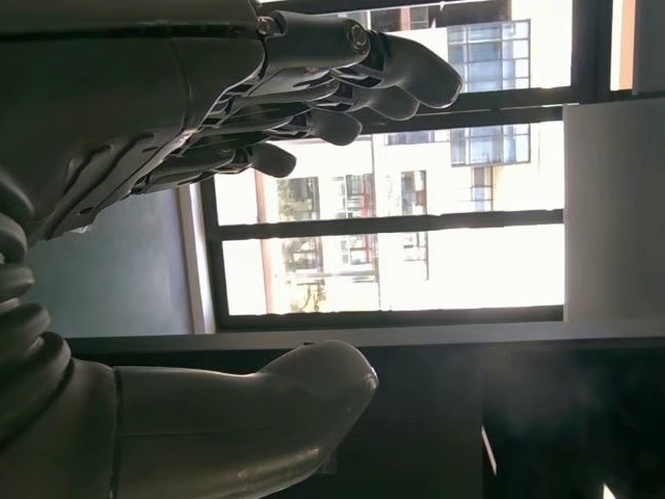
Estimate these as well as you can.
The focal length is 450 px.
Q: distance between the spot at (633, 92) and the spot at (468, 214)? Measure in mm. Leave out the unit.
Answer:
672
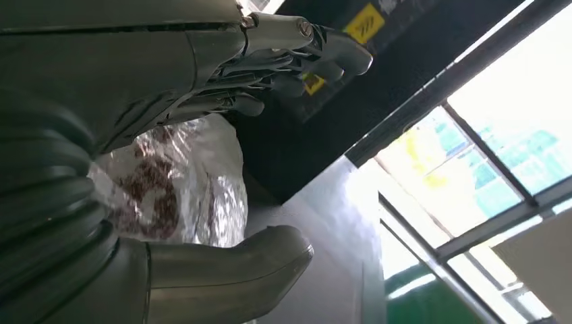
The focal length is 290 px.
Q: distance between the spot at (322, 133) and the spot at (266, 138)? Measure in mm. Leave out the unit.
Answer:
59
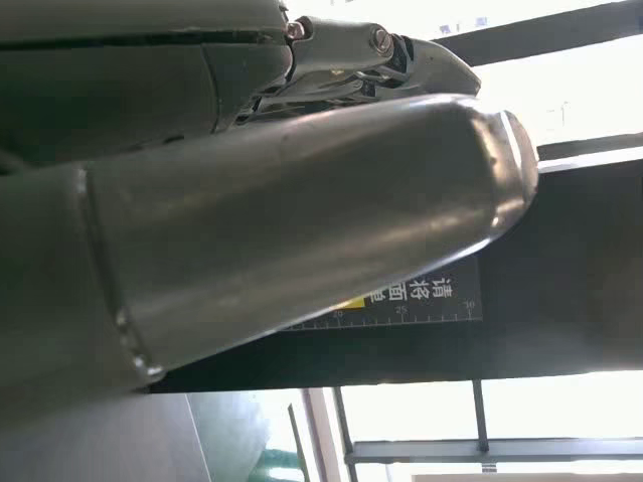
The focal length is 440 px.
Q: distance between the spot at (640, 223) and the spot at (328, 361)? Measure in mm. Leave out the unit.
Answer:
227
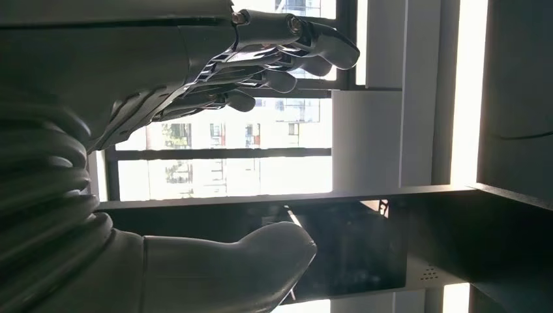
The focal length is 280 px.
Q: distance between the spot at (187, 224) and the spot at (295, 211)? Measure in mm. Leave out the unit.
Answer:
132
